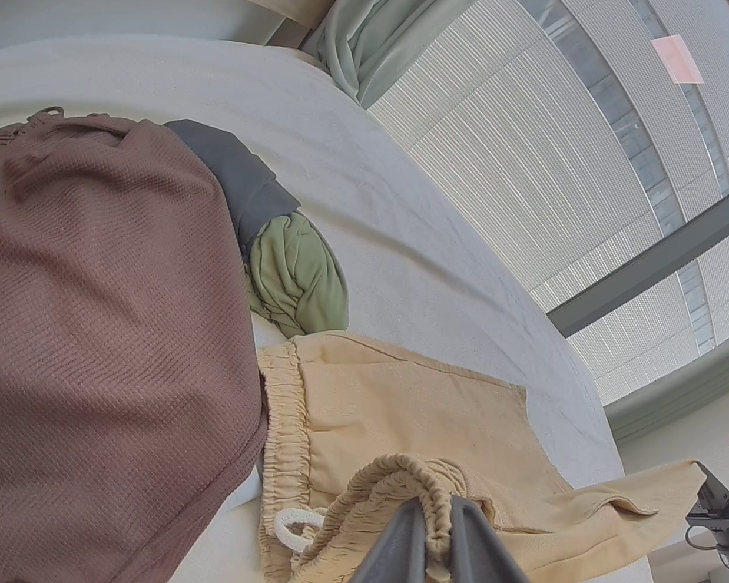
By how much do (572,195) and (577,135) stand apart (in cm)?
24.9

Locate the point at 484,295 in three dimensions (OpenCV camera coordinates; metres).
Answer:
(0.276, 0.004, 0.671)

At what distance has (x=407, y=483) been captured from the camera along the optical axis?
0.084 meters

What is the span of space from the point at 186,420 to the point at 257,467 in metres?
0.057

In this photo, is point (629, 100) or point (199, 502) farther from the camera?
point (629, 100)

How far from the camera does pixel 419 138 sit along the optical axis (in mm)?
1129

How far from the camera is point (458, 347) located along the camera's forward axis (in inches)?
17.44

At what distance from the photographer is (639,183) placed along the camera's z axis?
95.6 centimetres

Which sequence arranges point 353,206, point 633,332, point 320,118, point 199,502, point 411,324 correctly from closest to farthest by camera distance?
point 199,502
point 411,324
point 353,206
point 320,118
point 633,332

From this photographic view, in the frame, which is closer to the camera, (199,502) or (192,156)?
(199,502)

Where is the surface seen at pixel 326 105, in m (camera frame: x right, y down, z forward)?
(-0.108, -0.459, 0.722)

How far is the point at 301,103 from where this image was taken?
0.613m

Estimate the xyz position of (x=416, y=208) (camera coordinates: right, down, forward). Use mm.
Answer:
(114, -194, 701)

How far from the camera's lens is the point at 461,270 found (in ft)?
2.180

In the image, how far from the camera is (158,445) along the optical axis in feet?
0.410

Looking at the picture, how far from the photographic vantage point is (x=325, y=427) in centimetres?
19.6

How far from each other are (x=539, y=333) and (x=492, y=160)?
0.701 meters

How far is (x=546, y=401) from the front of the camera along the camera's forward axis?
578 millimetres

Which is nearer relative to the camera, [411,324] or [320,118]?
[411,324]

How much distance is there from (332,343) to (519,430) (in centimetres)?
35.3

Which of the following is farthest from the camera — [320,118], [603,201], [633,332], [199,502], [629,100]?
[633,332]

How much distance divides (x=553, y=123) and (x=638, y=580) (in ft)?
5.083

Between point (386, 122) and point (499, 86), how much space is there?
43.8 cm
